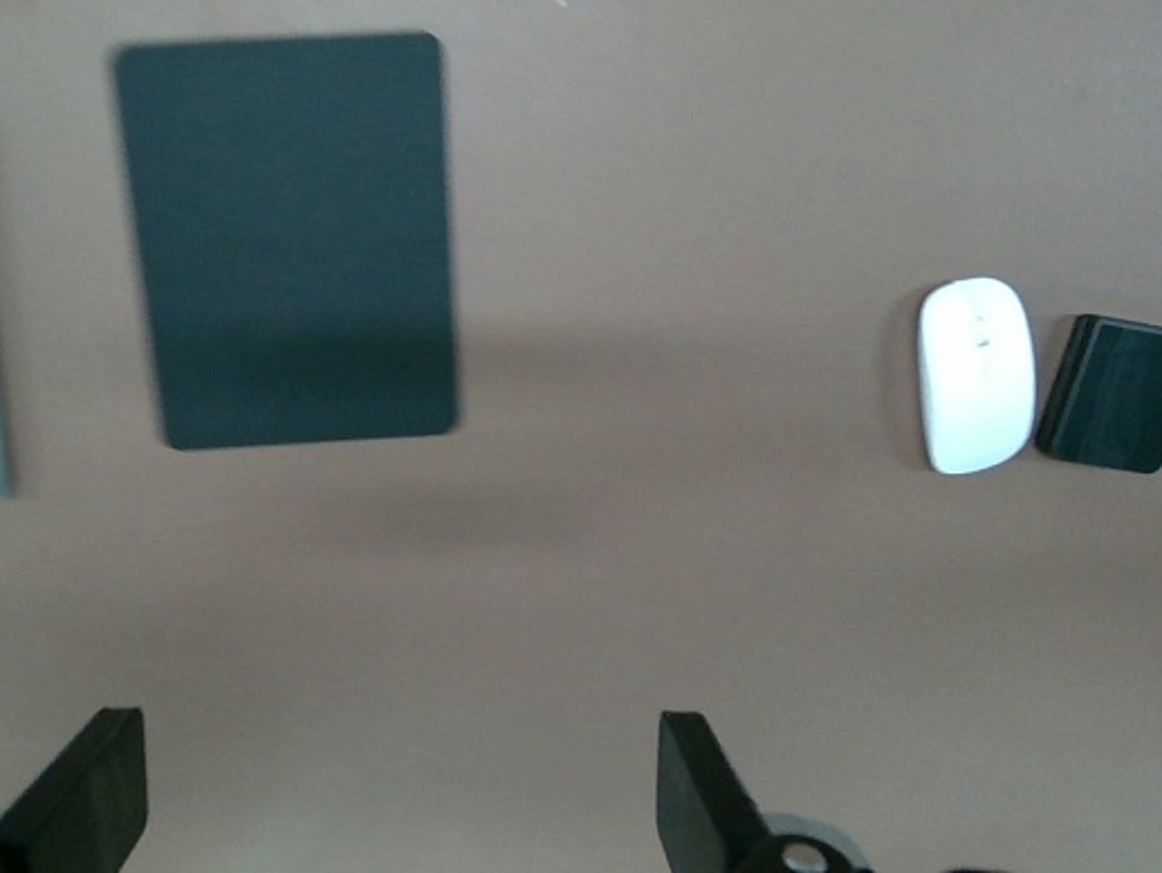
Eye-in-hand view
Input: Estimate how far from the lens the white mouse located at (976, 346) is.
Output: about 0.475 m
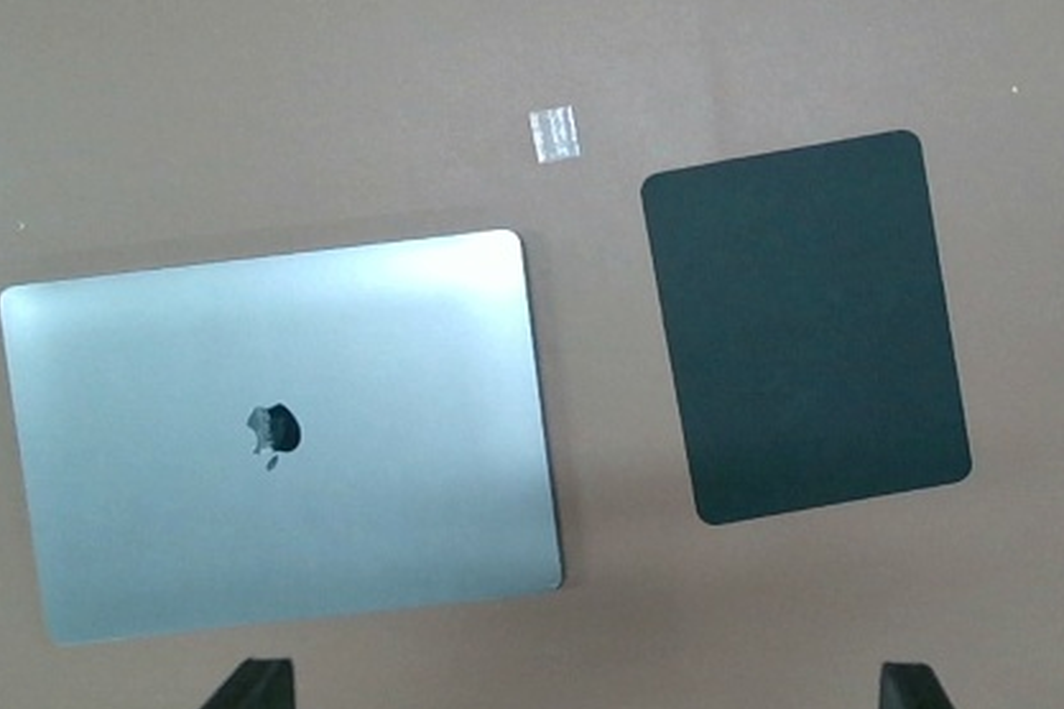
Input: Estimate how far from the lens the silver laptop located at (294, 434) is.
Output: about 0.569 m
